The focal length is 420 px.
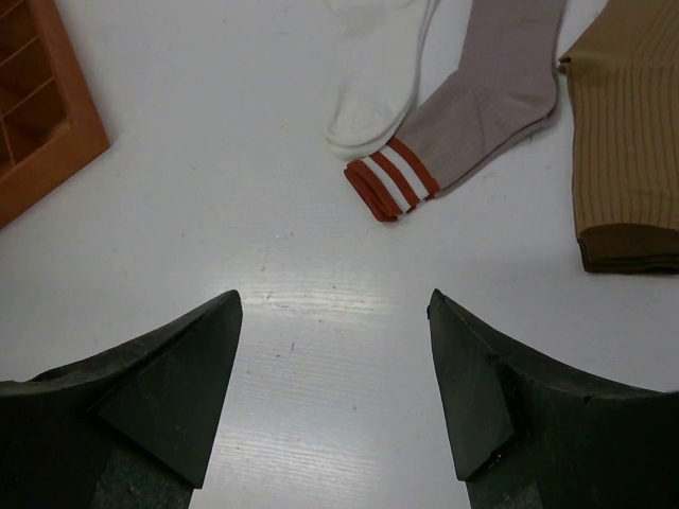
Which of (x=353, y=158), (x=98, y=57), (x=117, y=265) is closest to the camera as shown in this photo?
(x=353, y=158)

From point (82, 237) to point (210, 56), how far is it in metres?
0.26

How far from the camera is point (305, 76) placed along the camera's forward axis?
437 millimetres

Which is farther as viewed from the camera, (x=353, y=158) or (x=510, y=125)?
(x=353, y=158)

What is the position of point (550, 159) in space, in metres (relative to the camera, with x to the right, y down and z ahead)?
(0.167, -0.077, 0.342)

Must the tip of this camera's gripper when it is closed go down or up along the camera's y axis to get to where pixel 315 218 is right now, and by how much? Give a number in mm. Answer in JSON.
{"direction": "up", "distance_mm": 49}

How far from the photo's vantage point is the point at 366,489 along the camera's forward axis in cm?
31.6

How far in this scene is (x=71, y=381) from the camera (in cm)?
7.2

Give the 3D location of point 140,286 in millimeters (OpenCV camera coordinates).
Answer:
(-214, 36, 427)

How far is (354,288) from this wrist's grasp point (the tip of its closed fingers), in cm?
21.2

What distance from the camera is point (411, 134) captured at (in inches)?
14.72

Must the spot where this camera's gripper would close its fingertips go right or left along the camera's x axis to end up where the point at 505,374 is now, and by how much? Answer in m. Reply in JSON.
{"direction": "right", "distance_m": 0.035}

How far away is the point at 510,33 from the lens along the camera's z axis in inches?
14.73

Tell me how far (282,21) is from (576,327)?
1.409 feet

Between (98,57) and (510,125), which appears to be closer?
(510,125)

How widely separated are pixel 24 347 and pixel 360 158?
41.6 cm

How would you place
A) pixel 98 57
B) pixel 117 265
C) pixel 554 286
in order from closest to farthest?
1. pixel 554 286
2. pixel 117 265
3. pixel 98 57

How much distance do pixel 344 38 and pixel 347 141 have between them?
132 millimetres

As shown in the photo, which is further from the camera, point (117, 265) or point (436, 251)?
point (117, 265)

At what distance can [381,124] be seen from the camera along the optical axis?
1.244 ft

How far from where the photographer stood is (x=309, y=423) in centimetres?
34.2

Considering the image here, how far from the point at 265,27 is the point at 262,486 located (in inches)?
18.47

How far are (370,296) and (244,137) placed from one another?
0.22 metres

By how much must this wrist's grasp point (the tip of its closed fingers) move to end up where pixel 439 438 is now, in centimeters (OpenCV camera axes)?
(7.4, 12.1, 16.2)

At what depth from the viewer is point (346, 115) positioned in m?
0.40

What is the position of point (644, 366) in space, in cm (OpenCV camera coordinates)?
(20.6, 7.9, 28.6)

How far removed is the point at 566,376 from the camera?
0.249 feet
